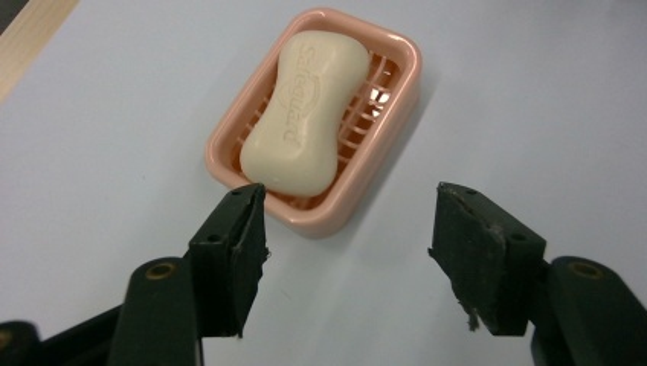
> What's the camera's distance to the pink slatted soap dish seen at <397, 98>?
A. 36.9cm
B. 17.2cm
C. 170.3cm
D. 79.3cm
B. 17.2cm
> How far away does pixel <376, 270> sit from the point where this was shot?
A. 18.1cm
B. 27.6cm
A. 18.1cm
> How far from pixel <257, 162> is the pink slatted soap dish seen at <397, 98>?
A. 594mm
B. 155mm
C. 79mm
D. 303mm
C. 79mm
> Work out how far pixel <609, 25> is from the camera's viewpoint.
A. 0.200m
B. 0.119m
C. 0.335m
A. 0.200m
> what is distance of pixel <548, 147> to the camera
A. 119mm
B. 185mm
B. 185mm
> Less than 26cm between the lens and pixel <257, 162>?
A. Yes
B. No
A. Yes
